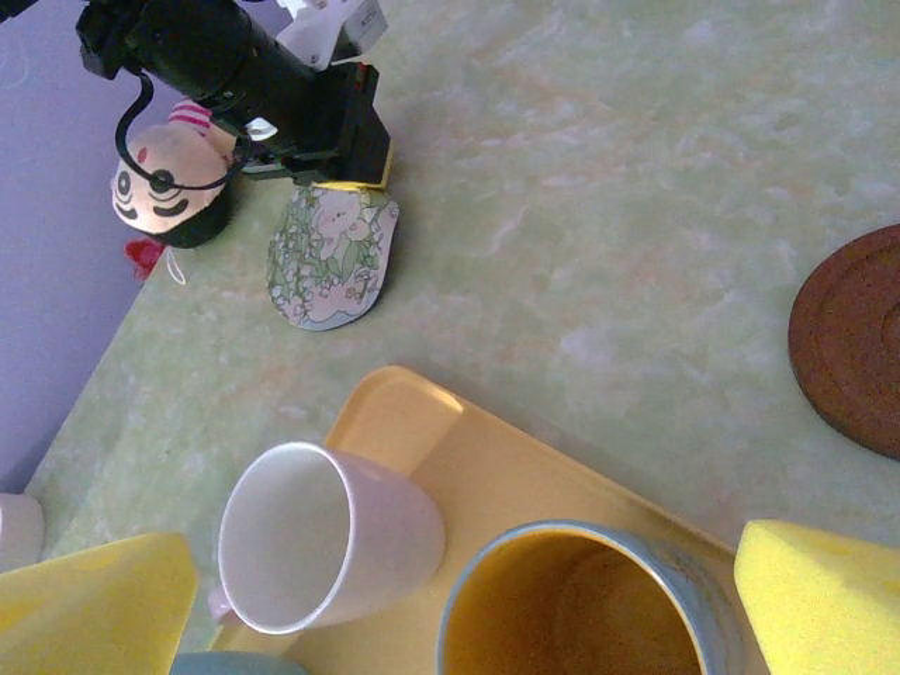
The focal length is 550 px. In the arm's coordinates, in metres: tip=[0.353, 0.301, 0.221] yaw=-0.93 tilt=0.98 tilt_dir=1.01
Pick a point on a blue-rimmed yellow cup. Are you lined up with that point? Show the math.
Blue-rimmed yellow cup: at (577, 612)
Going straight down, the gripper lands at: (676, 579)
Offset right in the image ~ -0.046 m
Offset up in the image ~ -0.013 m
Image right, in the arm's axes = (cos(yaw), sin(yaw)) = (cos(-0.93), sin(-0.93)) = (0.598, -0.802)
Image up, in the arm's axes = (-sin(yaw), cos(yaw)) = (0.802, 0.598)
Move = offset right * image right + offset up * image up = -0.046 * (0.598, -0.802) + (-0.013) * (0.802, 0.598) = (-0.038, 0.029) m
Goal = tip + move = (0.353, 0.301) + (-0.038, 0.029) = (0.315, 0.330) m
Length of the move = sqrt((-0.038)**2 + 0.029**2) = 0.048 m
Lined up (within 0.02 m)? 0.048 >= 0.02, so no
